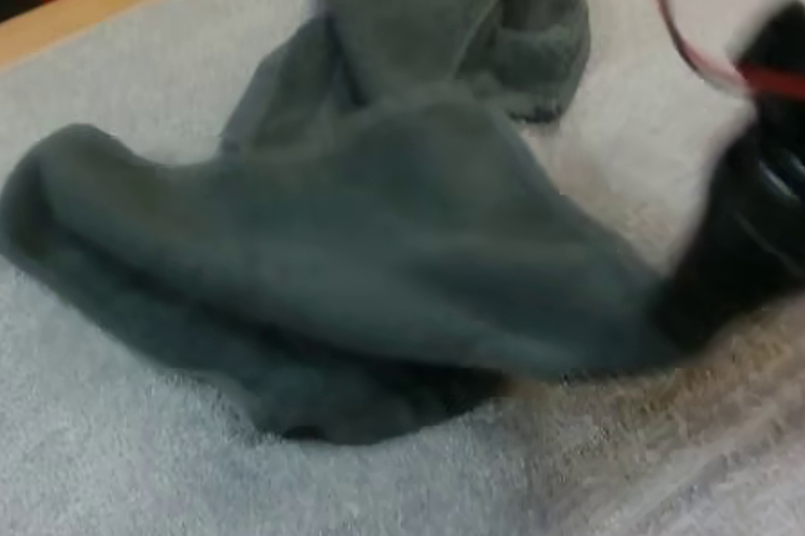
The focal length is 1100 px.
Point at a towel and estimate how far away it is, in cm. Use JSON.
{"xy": [374, 258], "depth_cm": 46.7}
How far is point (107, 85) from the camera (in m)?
0.614
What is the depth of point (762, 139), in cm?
29.5
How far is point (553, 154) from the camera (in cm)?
57.8
